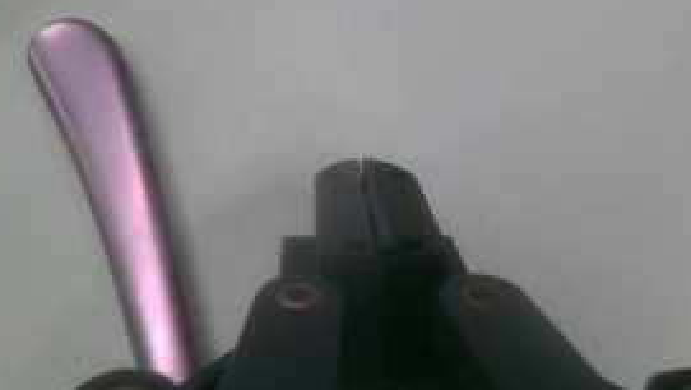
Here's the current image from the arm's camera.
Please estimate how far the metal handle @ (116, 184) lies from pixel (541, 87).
0.097 meters.
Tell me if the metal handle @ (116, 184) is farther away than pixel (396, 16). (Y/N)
N.
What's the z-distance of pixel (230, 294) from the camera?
0.107 meters.
